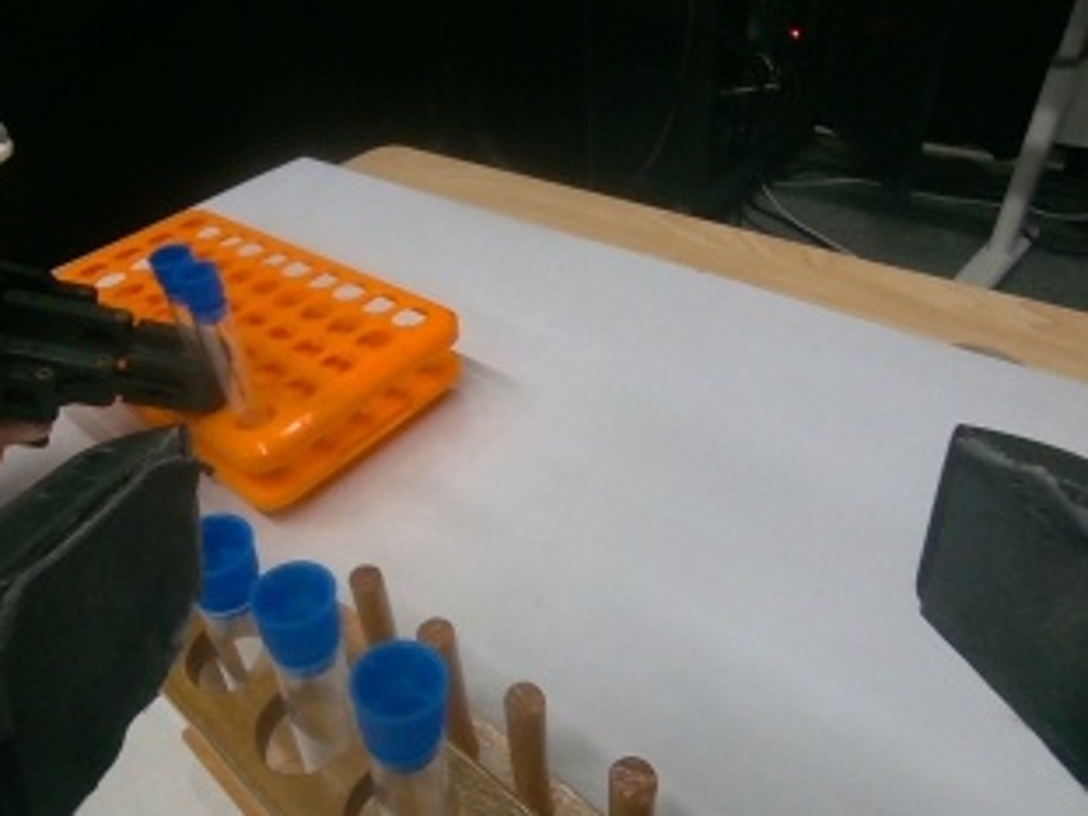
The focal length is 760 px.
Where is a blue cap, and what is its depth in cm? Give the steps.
Position in the image: (397, 681)
Endpoints: (398, 642), (398, 772)
Span in the image = 772 - 642 = 130 px
Actual span: about 2.1 cm
Depth = focal length * actual span / span in the image = 760 * 2.1 / 130 = 12.3 cm
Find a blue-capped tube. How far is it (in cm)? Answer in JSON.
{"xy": [295, 597], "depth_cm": 14.4}
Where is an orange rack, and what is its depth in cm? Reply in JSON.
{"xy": [344, 337], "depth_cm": 35.4}
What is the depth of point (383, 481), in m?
0.345
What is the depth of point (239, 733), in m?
0.165
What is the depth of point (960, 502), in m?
0.080
